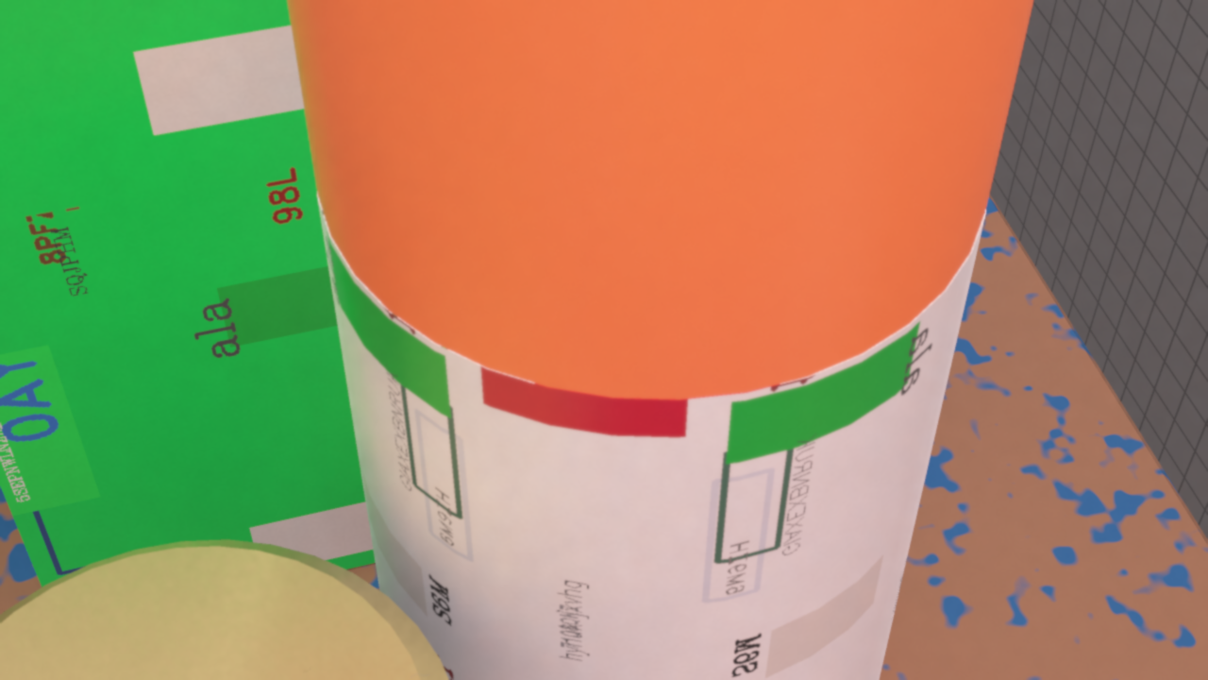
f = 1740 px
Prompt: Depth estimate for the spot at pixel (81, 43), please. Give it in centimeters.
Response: about 25.8 cm

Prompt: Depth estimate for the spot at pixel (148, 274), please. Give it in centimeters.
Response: about 29.4 cm

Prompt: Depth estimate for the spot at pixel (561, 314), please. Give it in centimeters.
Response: about 19.1 cm

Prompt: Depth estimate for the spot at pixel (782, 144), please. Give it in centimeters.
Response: about 17.3 cm

